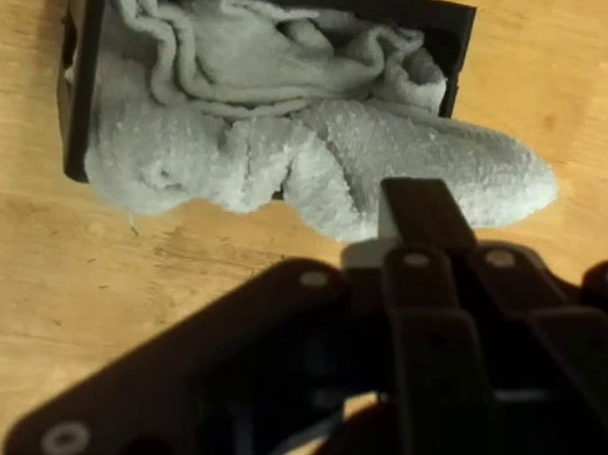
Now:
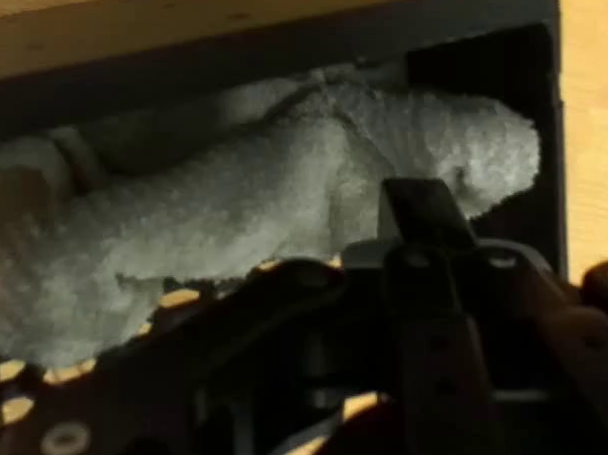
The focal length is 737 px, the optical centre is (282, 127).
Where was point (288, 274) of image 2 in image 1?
on the gripper
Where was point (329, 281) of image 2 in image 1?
on the gripper
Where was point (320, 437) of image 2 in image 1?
on the gripper
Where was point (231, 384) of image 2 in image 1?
on the gripper
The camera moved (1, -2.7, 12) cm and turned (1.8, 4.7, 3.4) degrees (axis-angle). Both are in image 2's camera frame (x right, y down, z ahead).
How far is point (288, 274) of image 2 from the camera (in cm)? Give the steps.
Match in image 1: it moves with the camera, so can't triangulate
Estimated depth ≈ 11.9 cm
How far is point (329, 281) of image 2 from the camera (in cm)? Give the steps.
Match in image 1: it moves with the camera, so can't triangulate
Estimated depth ≈ 11.9 cm
